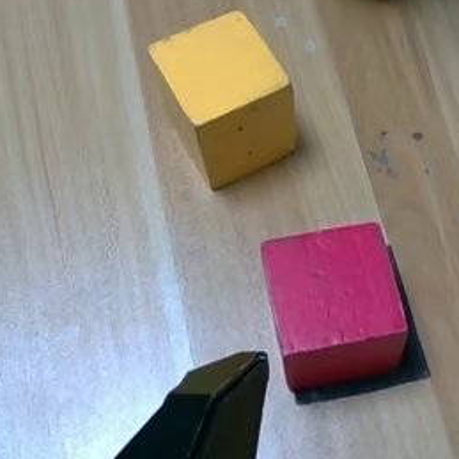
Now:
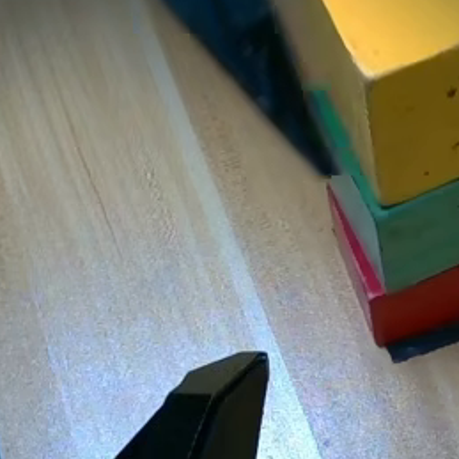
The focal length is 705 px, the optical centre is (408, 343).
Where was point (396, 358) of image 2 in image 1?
[299, 401]
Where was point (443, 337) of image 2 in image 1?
[346, 388]
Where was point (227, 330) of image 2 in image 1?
[151, 350]
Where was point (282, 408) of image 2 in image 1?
hidden
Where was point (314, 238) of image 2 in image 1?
[246, 277]
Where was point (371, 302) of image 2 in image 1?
[280, 353]
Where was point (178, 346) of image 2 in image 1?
[103, 356]
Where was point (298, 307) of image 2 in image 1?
[220, 339]
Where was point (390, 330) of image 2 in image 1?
[297, 376]
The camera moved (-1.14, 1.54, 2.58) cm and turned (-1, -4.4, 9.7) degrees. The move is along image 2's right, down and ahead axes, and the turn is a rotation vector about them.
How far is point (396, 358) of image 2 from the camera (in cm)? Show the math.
Same point in image 1: (299, 401)
Lens distortion: small
Corrected for the turn = (299, 401) rotated by (1, 4.4, -9.7) degrees = (364, 401)
Shift in y = 401 - 358 = 43 px
Pixels from centre = 401 - 343 = 58 px
Depth = (focal length × move down - pixels from centre × move ahead) / shift = (705 × 1.54 - 58 × 2.58) / 43 = (1085.7 - 149.64) / 43 = 936.06 / 43 = 21.8 cm
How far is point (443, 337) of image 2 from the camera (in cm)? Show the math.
Same point in image 1: (346, 388)
Lens distortion: small
Corrected for the turn = (346, 388) rotated by (1, 4.4, -9.7) degrees = (407, 381)
Shift in y = 381 - 337 = 44 px
Pixels from centre = 381 - 343 = 38 px
Depth = (focal length × move down - pixels from centre × move ahead) / shift = (705 × 1.54 - 38 × 2.58) / 44 = (1085.7 - 98.04) / 44 = 987.66 / 44 = 22.4 cm
